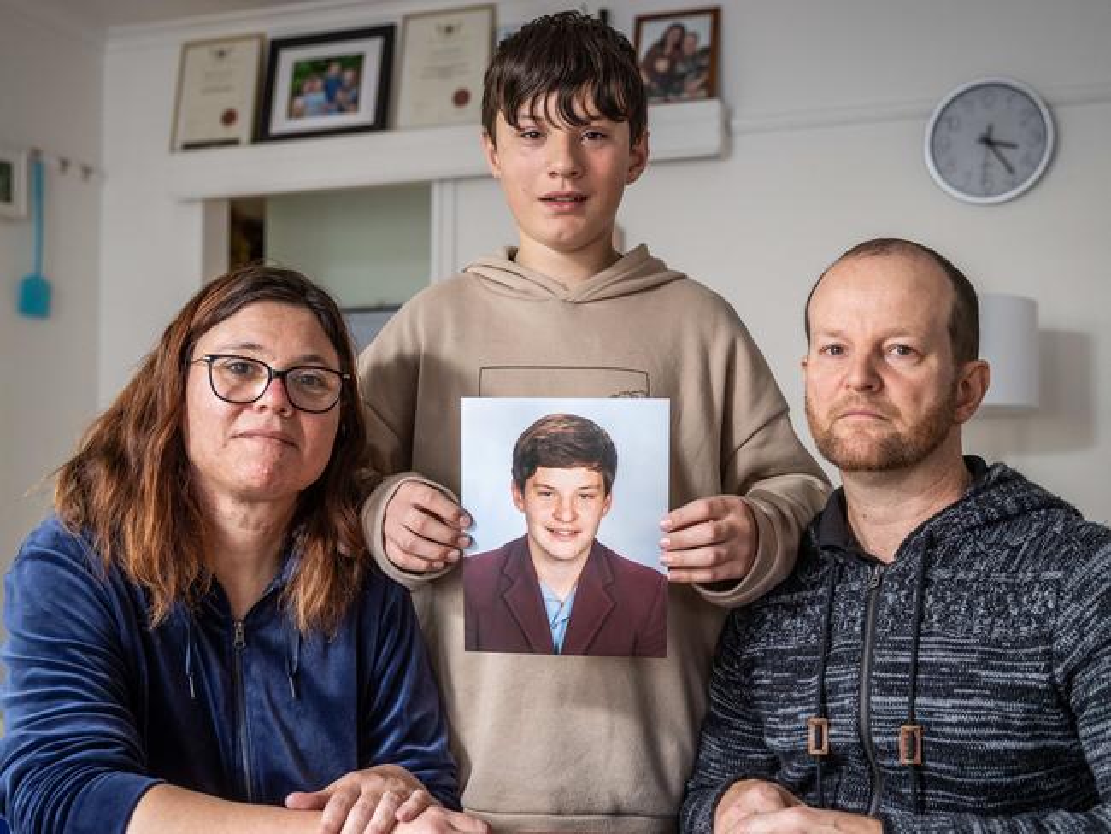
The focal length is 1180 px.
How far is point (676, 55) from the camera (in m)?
4.031
